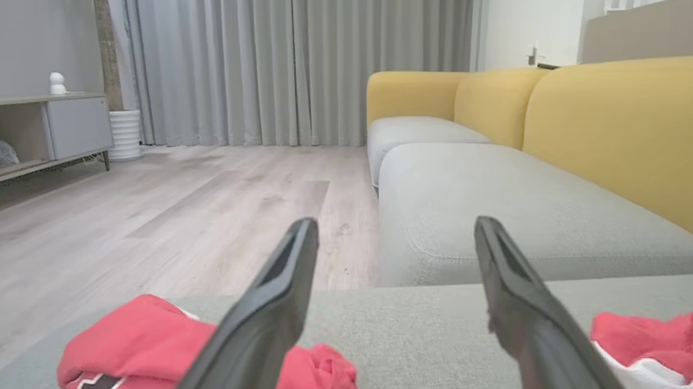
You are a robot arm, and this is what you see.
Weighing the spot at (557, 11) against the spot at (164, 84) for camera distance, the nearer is the spot at (557, 11).
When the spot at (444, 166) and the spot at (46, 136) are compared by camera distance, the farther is the spot at (46, 136).
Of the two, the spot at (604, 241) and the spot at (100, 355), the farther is the spot at (604, 241).
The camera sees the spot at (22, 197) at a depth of 2.17 meters.
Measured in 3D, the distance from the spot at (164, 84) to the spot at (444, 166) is 3.21 meters.
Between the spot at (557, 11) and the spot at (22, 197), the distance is 2.86 meters.
